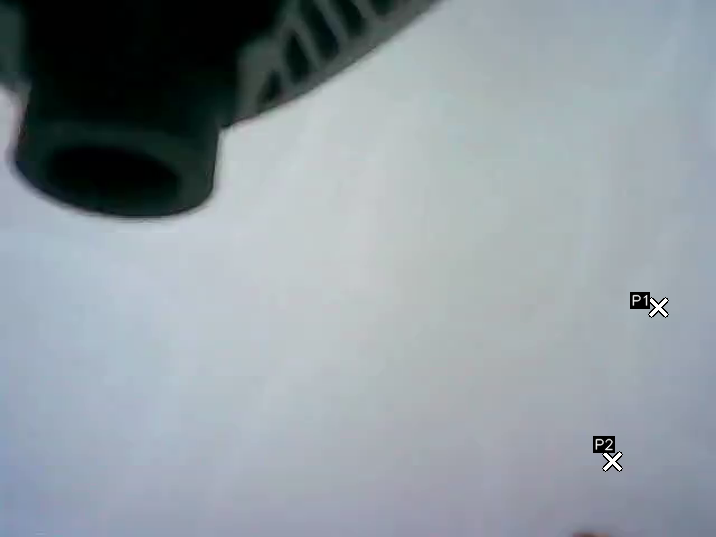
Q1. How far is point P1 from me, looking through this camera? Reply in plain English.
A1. Along the camera's viewing axis, point P1 is 0.258 meters out.

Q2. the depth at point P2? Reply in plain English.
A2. The distance from the camera to point P2 is 0.273 meters.

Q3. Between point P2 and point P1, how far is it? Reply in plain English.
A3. Straight-line distance, point P1 to point P2: 0.087 meters.

